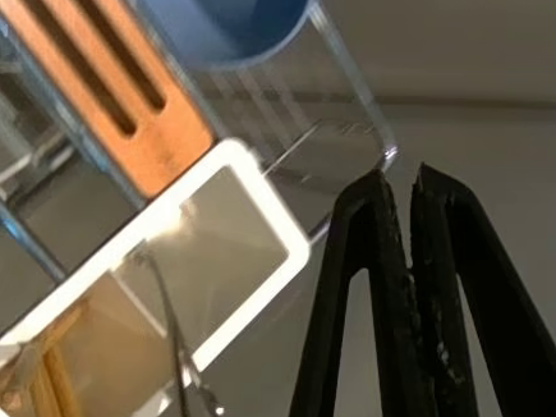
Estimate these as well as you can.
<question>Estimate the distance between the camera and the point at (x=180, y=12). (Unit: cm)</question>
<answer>39 cm</answer>
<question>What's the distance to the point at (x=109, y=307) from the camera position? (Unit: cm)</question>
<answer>39 cm</answer>
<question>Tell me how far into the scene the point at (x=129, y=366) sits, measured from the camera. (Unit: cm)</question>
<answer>37 cm</answer>
